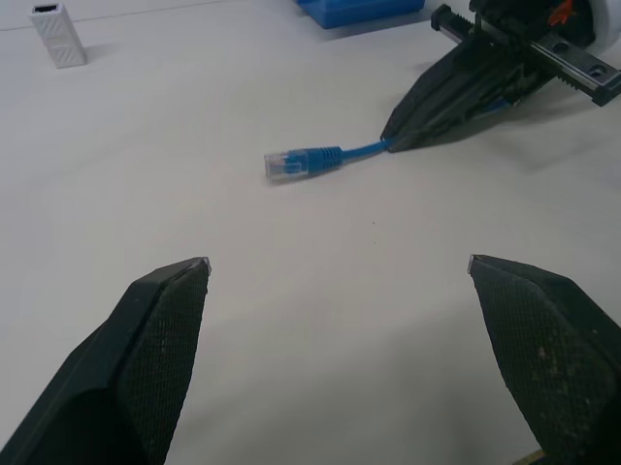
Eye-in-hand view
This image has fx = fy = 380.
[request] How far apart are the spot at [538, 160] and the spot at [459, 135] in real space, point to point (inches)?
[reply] 1.7 in
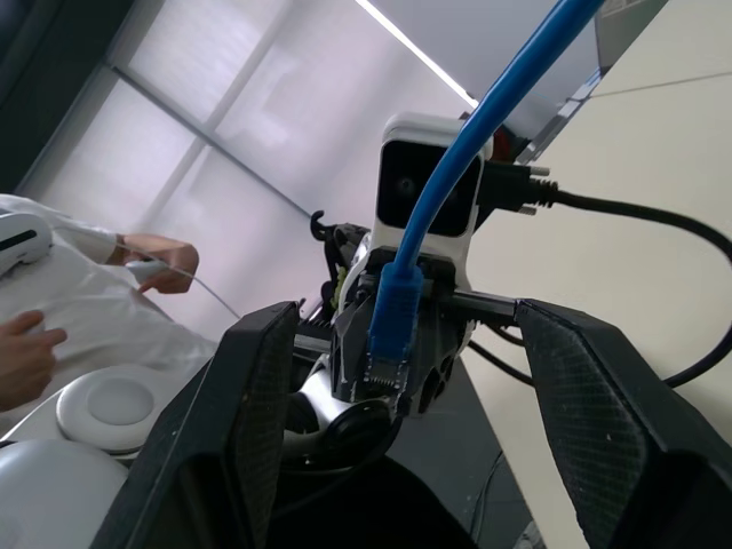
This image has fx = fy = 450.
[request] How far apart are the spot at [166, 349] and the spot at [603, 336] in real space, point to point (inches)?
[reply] 36.3 in
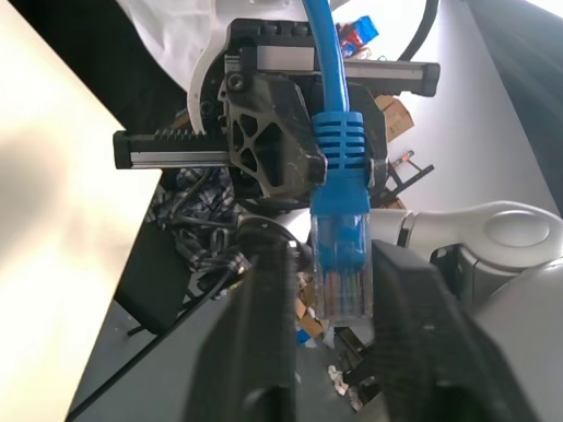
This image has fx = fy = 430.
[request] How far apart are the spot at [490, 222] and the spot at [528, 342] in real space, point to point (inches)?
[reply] 3.9 in
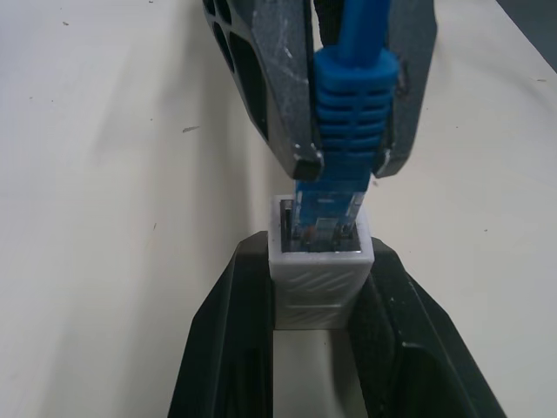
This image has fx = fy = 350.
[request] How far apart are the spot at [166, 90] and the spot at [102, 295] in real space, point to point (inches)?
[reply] 4.0 in
